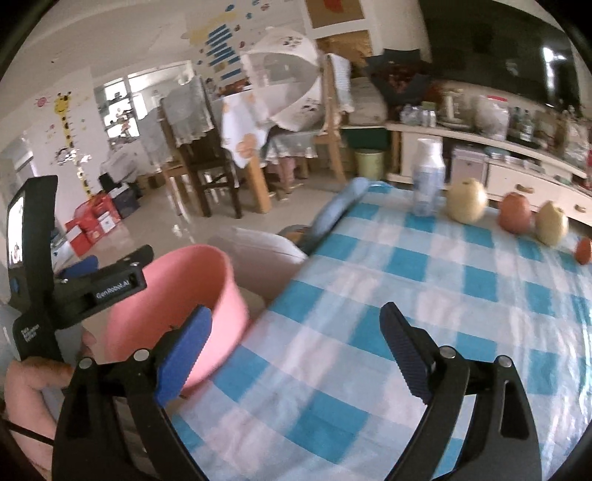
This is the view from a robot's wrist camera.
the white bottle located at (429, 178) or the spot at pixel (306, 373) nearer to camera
the spot at pixel (306, 373)

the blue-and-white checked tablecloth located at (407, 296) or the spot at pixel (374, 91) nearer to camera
the blue-and-white checked tablecloth located at (407, 296)

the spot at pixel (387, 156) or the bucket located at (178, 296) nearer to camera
the bucket located at (178, 296)

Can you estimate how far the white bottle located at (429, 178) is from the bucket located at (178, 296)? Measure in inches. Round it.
18 inches

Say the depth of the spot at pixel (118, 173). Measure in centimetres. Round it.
215 centimetres

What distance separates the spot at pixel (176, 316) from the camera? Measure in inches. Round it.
14 inches

